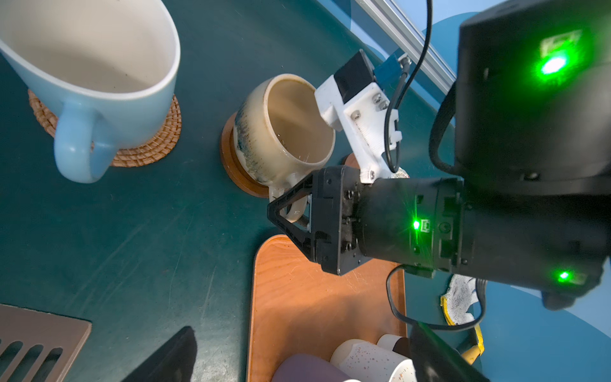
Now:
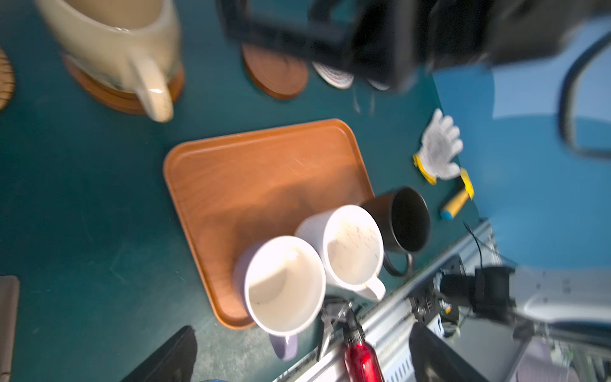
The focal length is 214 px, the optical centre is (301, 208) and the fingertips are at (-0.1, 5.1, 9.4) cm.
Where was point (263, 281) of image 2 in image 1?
out of view
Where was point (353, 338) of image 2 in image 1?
out of view
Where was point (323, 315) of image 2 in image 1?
out of view
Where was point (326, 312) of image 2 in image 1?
out of view
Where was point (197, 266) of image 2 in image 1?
[249, 359]
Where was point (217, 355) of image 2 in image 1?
out of view
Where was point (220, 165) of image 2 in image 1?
[297, 260]
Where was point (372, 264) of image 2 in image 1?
out of view
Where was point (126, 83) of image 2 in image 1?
[268, 183]
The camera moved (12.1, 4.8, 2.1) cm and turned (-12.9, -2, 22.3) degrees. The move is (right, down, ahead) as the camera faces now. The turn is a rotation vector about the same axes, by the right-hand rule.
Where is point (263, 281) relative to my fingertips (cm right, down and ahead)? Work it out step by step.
Match in image 1: out of view, so can't triangulate
Estimated depth ≈ 27.7 cm
Right of the camera ≈ -4.9 cm
Down from the camera ≈ 8.7 cm
From the fingertips = (right, down, depth) - fingertips = (-4.9, 8.7, 27.7) - (-0.1, 5.1, 9.4) = (-4.8, 3.6, 18.3) cm
Between the fingers? no
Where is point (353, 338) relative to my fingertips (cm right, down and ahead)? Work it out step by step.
Match in image 1: out of view, so can't triangulate
Estimated depth ≈ 31.2 cm
Right of the camera ≈ 7.6 cm
Down from the camera ≈ 17.5 cm
From the fingertips = (right, down, depth) - fingertips = (7.6, 17.5, 31.2) - (-0.1, 5.1, 9.4) = (7.7, 12.4, 21.8) cm
Between the fingers? no
